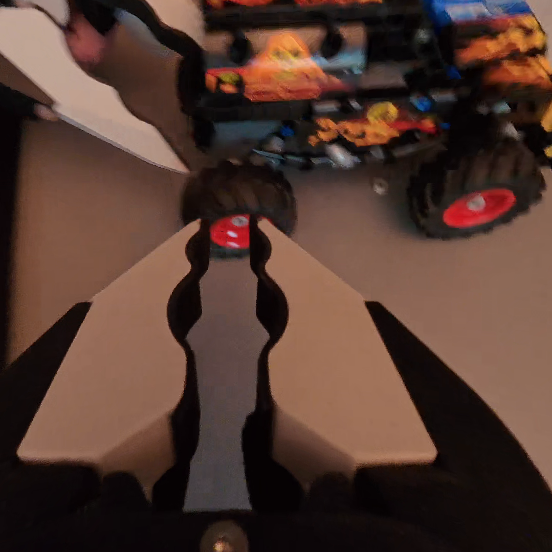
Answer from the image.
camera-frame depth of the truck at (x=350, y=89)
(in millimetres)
158
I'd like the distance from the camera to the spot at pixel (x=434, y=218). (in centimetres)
20.8
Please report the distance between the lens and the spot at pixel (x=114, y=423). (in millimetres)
66
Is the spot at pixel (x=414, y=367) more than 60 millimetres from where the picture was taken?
Yes
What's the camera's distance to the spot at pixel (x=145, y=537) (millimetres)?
50
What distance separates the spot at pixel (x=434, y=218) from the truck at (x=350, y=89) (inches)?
3.2
